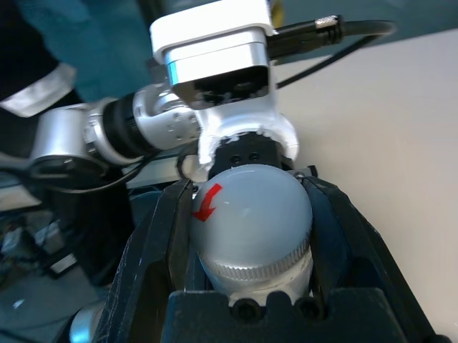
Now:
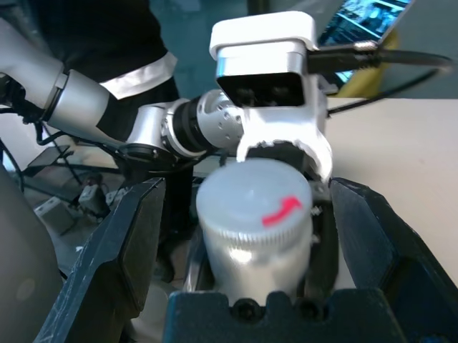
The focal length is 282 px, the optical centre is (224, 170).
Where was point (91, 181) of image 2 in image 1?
[12, 226]
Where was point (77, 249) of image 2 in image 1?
[17, 304]
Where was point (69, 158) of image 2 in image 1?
out of view
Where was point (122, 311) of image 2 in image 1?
on the gripper
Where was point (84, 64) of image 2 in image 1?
out of view
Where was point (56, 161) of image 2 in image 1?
out of view
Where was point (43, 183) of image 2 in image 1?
out of view
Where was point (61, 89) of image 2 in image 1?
out of view
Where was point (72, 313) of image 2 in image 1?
on the gripper
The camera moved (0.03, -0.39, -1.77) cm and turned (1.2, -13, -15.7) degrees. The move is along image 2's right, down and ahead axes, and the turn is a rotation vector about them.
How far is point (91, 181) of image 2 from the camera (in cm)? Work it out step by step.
Same point in image 1: (12, 226)
Lens distortion: small
Corrected for the turn = (12, 226) rotated by (-1.2, 13, 15.7) degrees = (91, 180)
Parallax in y = 180 - 181 = -1 px, too small to triangulate
Depth ≈ 160.7 cm
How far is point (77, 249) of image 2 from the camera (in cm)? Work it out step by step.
Same point in image 1: (17, 304)
Lens distortion: small
Corrected for the turn = (17, 304) rotated by (-1.2, 13, 15.7) degrees = (77, 247)
Parallax in y = 247 - 249 = -2 px, too small to triangulate
Depth ≈ 146.9 cm
